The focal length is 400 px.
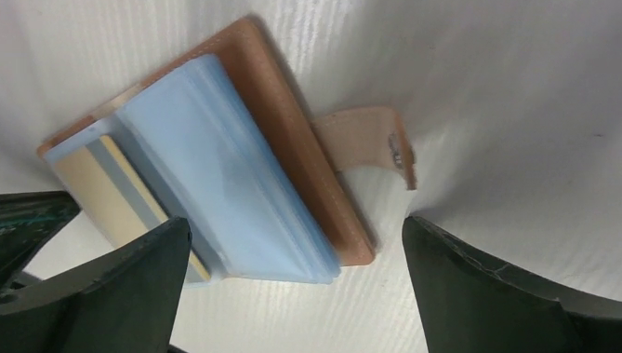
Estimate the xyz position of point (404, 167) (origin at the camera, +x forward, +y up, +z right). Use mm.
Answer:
(139, 3, 32)

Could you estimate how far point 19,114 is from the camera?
20.4cm

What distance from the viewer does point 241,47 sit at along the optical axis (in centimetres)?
13.4

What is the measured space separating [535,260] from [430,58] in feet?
0.26

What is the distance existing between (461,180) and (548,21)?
0.171 ft

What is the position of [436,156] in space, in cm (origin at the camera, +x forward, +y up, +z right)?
(13.2, 0.7, 4.1)

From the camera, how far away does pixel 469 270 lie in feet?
0.30

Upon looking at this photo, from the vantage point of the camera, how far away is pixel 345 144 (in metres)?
0.14

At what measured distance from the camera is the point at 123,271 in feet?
0.30

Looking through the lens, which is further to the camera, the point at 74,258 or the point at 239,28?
the point at 74,258

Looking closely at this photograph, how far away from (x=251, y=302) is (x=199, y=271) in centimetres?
4.3

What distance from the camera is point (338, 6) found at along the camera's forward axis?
0.12 m

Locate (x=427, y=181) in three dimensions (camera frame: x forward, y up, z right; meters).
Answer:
(0.139, -0.002, 0.040)

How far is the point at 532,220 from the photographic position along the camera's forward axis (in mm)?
132

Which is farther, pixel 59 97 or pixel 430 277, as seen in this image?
pixel 59 97

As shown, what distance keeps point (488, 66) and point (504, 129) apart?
0.79 inches

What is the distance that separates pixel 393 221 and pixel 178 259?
79 millimetres

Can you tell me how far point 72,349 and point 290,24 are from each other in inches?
4.04

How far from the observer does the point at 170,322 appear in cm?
12.5

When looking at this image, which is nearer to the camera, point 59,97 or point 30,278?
point 59,97

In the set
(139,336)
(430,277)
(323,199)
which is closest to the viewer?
(139,336)

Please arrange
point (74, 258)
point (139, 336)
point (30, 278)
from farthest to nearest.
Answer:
point (30, 278)
point (74, 258)
point (139, 336)

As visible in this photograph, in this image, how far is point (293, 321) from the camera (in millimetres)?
216
